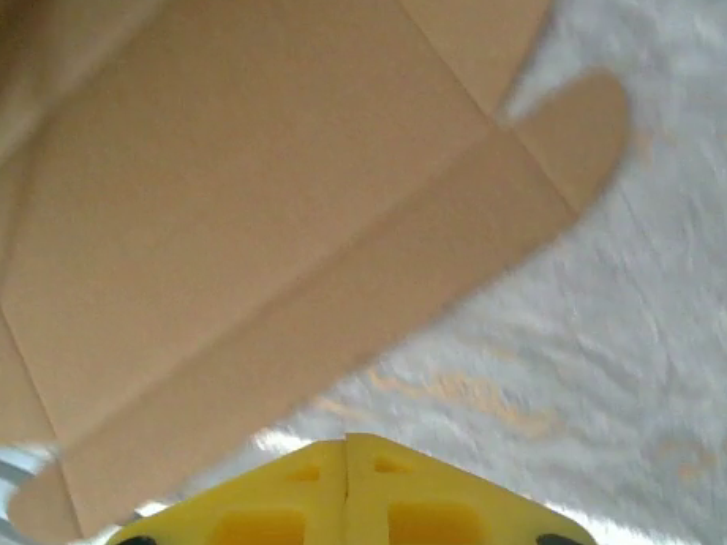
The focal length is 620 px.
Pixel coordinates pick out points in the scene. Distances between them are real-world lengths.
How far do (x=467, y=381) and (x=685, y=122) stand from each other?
12.6 cm

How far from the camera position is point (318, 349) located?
0.890 feet

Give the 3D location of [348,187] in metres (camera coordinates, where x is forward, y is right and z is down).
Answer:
(0.268, -0.007, -0.037)

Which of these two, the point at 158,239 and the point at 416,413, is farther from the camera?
the point at 158,239

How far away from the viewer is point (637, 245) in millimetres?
229

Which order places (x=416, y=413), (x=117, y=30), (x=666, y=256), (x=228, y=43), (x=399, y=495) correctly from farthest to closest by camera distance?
(x=117, y=30), (x=228, y=43), (x=416, y=413), (x=666, y=256), (x=399, y=495)

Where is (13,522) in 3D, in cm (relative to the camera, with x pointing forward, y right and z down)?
(32.7, -18.7, 13.3)

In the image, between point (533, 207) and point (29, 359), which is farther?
point (29, 359)

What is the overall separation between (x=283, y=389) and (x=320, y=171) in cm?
9.8

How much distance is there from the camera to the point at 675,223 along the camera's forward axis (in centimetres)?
22.5

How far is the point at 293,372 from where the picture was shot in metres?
0.275

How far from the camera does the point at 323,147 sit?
0.272m

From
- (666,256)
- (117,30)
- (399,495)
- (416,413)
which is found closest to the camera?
(399,495)

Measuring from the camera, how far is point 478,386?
248 mm

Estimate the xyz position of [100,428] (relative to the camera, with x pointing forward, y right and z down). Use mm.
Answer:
(310, -133, 79)

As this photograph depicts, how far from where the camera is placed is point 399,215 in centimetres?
26.0

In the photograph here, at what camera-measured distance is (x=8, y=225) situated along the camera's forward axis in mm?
335

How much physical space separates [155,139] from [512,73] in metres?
0.175

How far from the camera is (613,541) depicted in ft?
0.760

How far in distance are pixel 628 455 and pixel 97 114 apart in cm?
29.3

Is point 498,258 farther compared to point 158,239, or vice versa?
point 158,239

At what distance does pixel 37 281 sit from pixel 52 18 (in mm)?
147

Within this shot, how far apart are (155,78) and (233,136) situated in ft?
0.189
